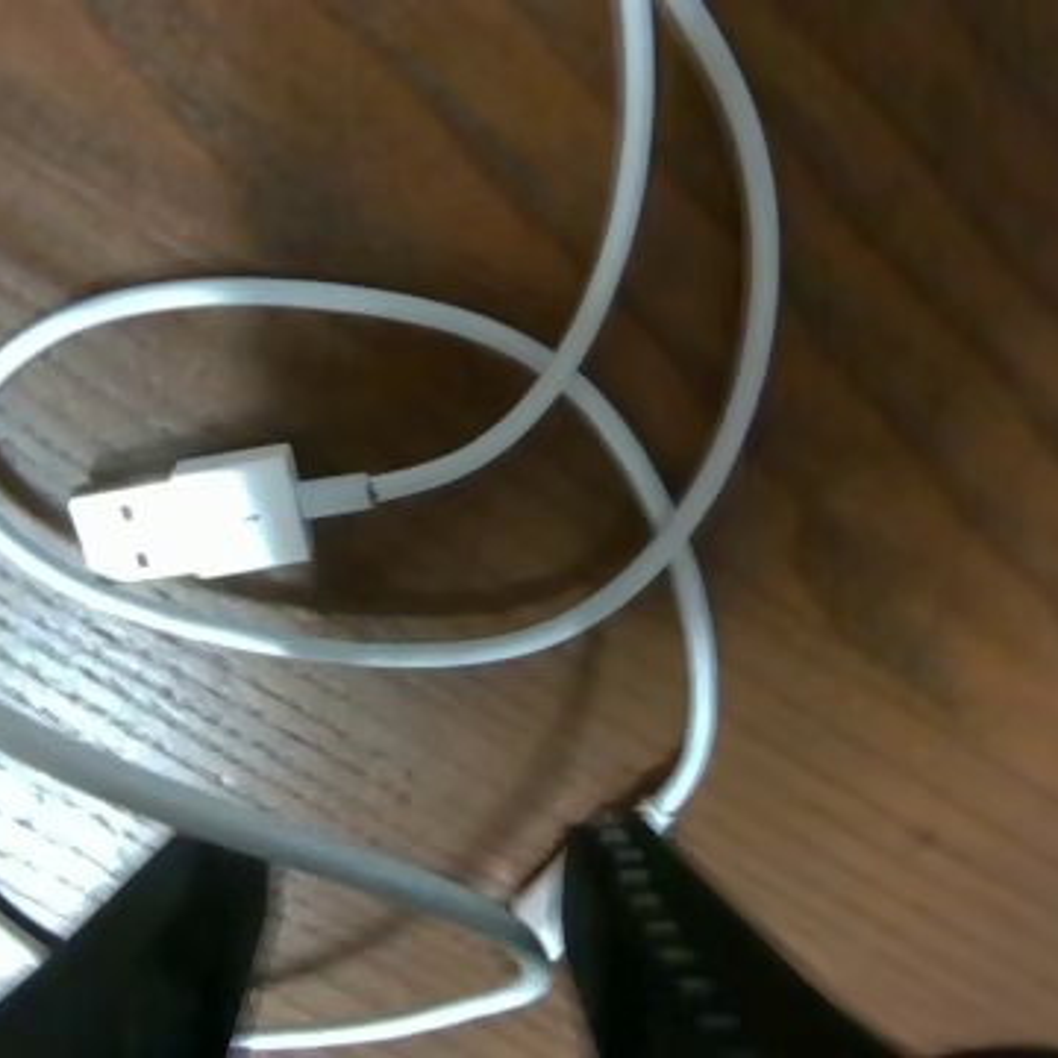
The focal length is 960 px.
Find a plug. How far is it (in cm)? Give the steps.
Pixel: (213, 524)
Endpoints: (80, 541), (297, 502)
Size in the image = √((297 - 80)² + (541 - 502)²) = 220 px
Real size ≈ 2.6 cm
Distance = focal length × real size / size in the image = 960 × 2.6 / 220 = 11.3 cm
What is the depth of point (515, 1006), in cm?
14.1
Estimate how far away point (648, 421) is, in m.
0.117
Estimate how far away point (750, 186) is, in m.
0.110
